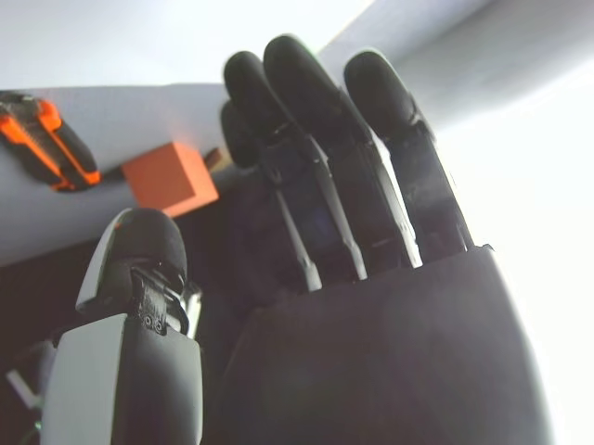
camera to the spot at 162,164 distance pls Depth: 318 mm.
